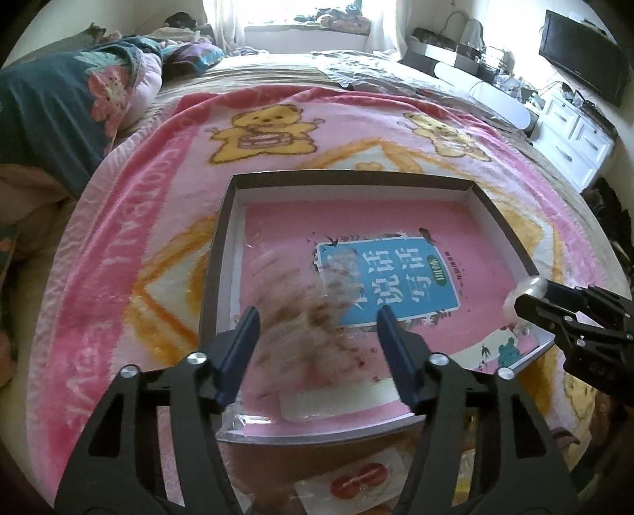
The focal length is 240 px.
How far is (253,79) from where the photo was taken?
653mm

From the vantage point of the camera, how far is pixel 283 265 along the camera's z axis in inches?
8.07

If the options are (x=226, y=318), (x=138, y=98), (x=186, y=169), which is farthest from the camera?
(x=138, y=98)

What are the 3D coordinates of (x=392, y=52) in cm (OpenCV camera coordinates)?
(79.5, -208.7, 181.5)

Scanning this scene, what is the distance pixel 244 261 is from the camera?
0.673ft

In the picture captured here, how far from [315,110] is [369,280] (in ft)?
1.292

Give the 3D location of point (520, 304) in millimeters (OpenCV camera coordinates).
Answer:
(151, 39, 131)

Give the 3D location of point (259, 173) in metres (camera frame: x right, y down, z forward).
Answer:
(-0.057, -0.079, 0.230)

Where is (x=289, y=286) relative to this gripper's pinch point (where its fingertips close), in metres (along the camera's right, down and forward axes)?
(-0.021, -0.008, 0.062)

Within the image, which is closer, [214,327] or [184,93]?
[214,327]

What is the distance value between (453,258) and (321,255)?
0.136m

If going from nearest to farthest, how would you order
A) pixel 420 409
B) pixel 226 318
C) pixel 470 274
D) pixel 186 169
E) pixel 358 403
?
pixel 420 409, pixel 358 403, pixel 226 318, pixel 470 274, pixel 186 169

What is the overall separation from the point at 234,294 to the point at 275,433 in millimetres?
108

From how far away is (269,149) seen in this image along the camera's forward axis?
32.9 cm

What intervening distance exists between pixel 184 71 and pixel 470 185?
1.115 meters

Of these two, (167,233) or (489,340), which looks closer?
(489,340)

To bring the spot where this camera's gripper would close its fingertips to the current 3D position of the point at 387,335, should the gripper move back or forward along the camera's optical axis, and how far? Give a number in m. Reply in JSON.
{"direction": "back", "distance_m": 0.035}

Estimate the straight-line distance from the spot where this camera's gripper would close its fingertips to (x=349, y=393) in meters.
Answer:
0.065

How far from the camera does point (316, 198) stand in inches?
10.04

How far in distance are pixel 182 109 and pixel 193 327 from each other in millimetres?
469

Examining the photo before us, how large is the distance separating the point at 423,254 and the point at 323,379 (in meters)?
0.148

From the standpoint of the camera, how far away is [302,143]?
13.51 inches

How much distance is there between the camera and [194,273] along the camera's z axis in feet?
0.654

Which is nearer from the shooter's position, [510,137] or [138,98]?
[138,98]

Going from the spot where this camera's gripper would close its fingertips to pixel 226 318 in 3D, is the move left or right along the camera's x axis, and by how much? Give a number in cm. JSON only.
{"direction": "left", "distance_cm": 6.4}

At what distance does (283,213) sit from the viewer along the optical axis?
9.57 inches

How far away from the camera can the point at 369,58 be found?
114.5 cm
